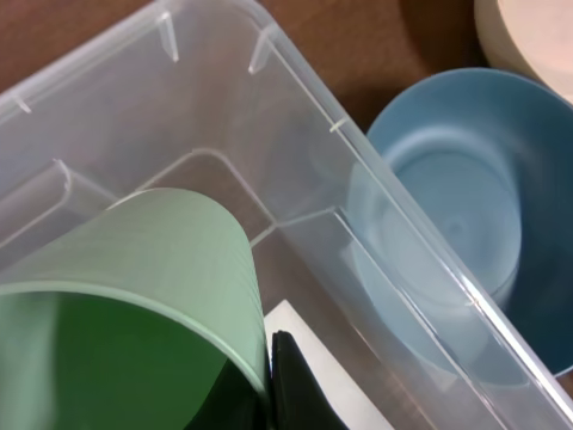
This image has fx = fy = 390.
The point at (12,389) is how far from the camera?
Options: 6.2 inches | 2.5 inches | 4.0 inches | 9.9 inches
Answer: 4.0 inches
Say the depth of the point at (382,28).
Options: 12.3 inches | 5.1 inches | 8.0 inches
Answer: 12.3 inches
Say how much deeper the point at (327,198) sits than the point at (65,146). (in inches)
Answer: 1.3 inches
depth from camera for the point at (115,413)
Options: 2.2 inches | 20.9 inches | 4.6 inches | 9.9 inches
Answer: 4.6 inches
